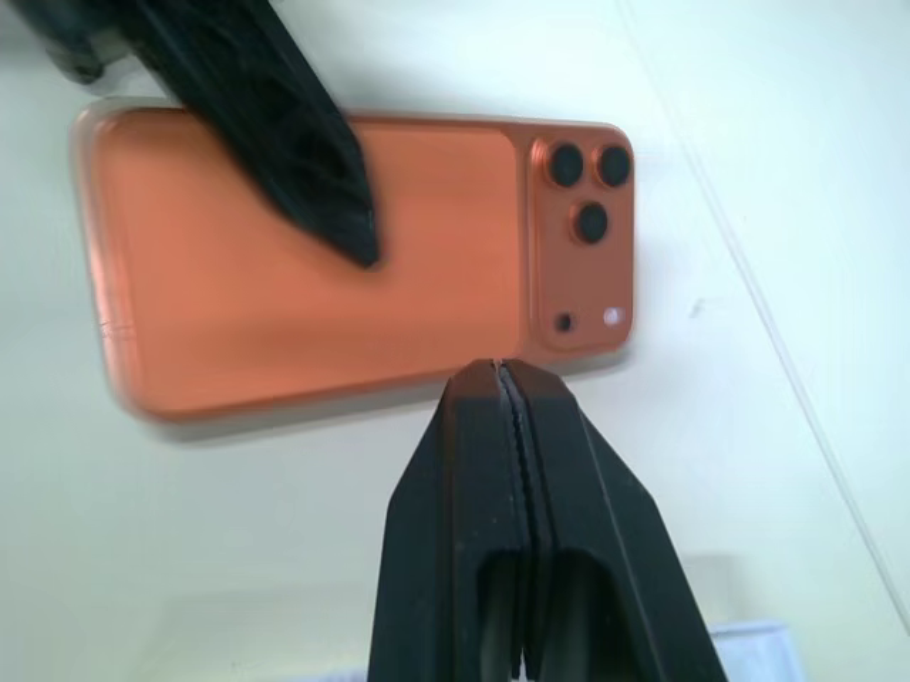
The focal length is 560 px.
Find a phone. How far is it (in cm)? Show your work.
Location: (498, 188)
Edges: (90, 261), (633, 261)
Apparent span = 633 − 90 = 543 px
True span ≈ 15.9 cm
Depth = focal length × true span ÷ apparent span = 560 × 15.9 ÷ 543 = 16.4 cm
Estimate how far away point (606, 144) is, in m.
0.181
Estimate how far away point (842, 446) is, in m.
0.241
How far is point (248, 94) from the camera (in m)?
0.119
